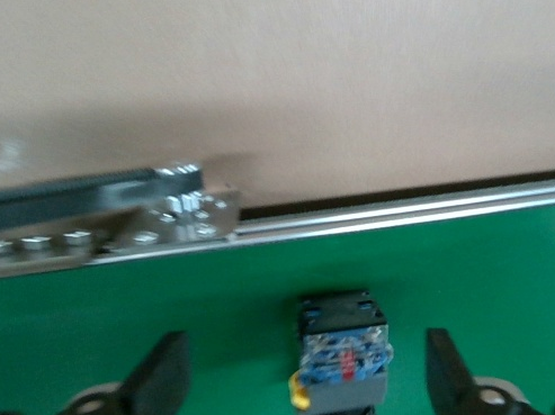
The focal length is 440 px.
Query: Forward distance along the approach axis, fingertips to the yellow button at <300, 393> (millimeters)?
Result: 15 mm.
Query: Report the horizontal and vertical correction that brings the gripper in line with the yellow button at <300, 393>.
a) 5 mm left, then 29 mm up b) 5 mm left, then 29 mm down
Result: b)
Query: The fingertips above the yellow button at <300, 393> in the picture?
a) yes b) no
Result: a)
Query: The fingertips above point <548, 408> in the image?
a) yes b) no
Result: a)
